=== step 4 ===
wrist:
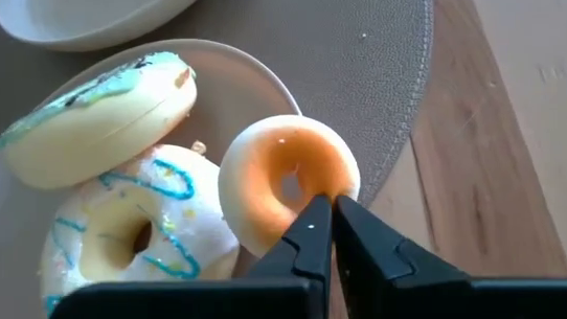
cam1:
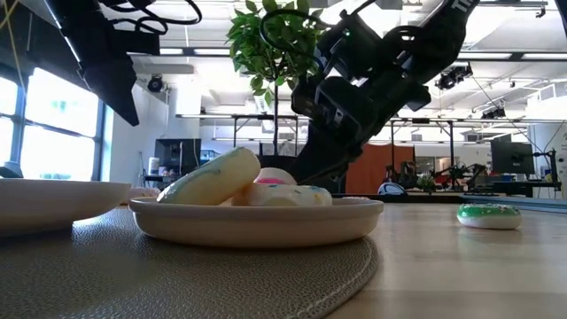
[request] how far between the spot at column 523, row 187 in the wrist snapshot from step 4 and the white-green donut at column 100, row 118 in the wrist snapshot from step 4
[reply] 16.5cm
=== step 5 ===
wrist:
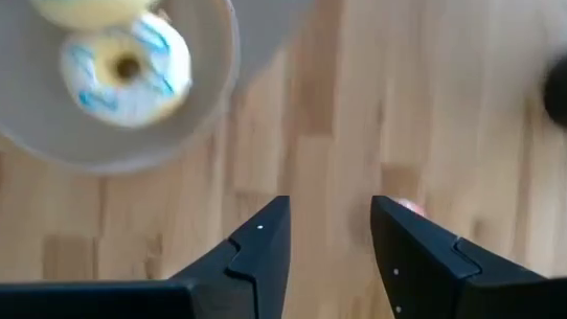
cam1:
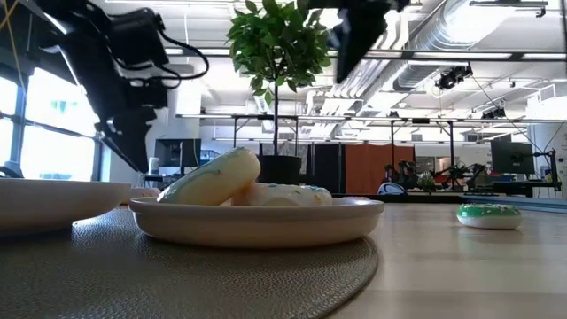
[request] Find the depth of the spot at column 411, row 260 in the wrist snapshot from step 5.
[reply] 7.5cm
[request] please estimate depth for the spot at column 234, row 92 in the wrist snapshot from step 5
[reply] 27.8cm
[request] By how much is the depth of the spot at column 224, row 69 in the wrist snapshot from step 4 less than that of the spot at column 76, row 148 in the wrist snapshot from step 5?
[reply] 8.2cm
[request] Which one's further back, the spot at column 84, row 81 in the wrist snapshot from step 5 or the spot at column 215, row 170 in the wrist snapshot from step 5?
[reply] the spot at column 215, row 170 in the wrist snapshot from step 5
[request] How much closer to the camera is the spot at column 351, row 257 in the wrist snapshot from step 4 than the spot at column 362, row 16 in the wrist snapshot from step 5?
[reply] 20.4cm
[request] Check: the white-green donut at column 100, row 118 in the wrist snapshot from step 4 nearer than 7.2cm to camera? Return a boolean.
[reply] false
